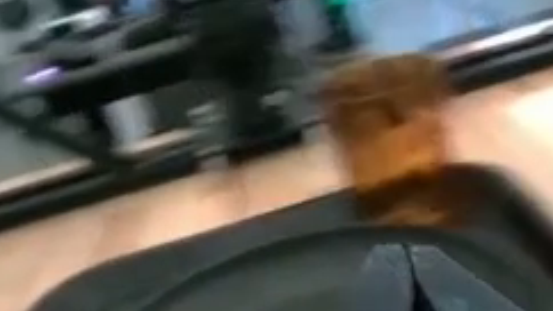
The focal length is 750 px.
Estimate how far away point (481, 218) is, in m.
0.51
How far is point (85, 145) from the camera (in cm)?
74.5
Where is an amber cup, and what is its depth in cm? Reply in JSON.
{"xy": [385, 94], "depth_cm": 49.1}
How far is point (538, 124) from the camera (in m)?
0.64
